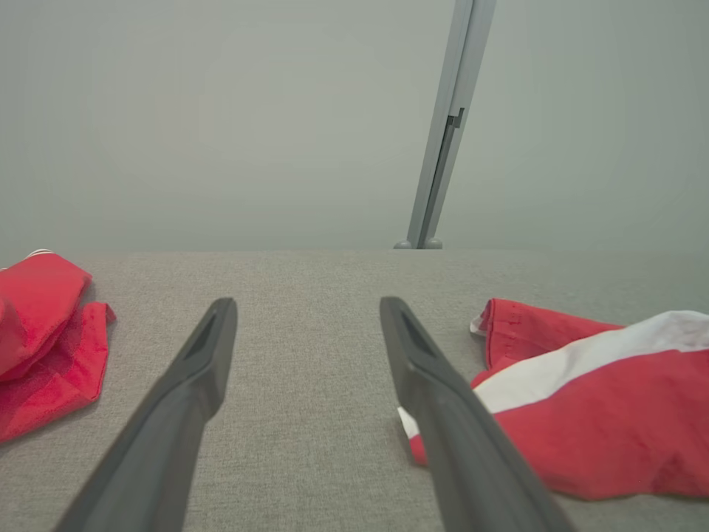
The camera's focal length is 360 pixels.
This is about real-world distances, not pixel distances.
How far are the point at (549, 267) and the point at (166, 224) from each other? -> Approximately 0.625 metres.
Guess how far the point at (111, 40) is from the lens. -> Approximately 0.508 metres.
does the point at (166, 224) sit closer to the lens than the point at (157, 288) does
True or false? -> False.
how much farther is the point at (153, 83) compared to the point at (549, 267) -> Approximately 0.075 metres.
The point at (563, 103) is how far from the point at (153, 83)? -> Approximately 0.730 metres.
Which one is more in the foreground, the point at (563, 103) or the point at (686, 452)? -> The point at (686, 452).
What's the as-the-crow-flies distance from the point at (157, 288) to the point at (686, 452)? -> Approximately 0.396 metres.
